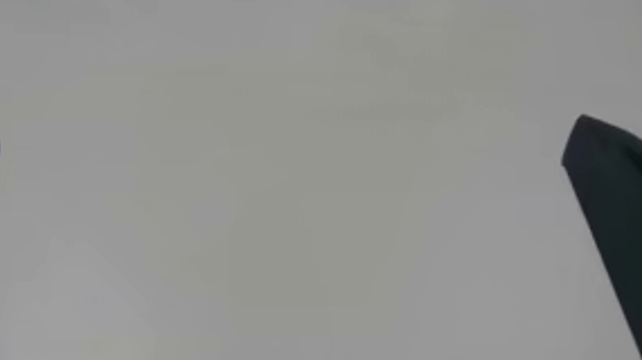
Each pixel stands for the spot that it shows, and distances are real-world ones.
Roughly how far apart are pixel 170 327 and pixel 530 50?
0.232 m

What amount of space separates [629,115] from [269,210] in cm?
16.9

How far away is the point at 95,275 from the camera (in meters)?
0.278

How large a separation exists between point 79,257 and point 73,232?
0.56 inches

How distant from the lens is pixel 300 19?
15.99 inches

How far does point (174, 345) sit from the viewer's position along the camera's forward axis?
0.844ft

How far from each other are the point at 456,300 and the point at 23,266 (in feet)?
0.550

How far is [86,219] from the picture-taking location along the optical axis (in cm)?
29.9

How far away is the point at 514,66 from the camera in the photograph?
37.3 cm

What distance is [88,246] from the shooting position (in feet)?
0.946

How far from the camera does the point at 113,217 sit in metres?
0.300

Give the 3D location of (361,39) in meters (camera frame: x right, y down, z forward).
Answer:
(0.020, -0.075, 0.391)

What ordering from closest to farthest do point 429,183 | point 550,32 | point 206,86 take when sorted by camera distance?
point 429,183 → point 206,86 → point 550,32

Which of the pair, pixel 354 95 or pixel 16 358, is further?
pixel 354 95

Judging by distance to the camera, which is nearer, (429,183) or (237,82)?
(429,183)

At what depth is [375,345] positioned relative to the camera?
0.260 metres

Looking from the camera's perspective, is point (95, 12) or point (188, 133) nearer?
point (188, 133)

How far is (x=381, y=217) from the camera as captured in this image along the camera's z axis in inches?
11.88

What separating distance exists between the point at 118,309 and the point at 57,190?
7.4 centimetres

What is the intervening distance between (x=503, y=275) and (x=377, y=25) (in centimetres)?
17.3

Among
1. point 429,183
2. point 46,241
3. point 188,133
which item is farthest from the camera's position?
point 188,133

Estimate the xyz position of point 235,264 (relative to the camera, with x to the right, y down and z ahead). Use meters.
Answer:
(-0.034, 0.033, 0.283)

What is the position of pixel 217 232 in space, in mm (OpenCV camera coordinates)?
(-43, 22, 294)
